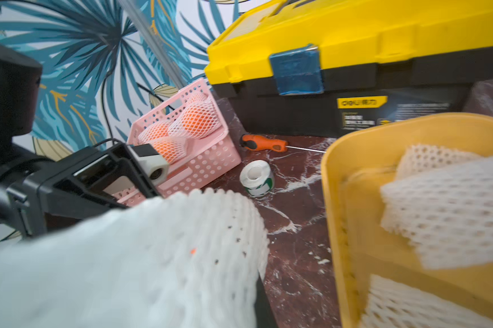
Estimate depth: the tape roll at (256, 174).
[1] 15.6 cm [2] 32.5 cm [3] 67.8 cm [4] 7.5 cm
[2] 32.5 cm

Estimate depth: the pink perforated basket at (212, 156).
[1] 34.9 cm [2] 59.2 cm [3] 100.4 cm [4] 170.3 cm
[1] 34.9 cm

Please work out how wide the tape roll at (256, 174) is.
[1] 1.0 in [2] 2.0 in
[2] 2.0 in

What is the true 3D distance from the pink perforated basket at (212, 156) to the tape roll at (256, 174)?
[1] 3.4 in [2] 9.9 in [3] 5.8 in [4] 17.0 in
[1] 3.4 in

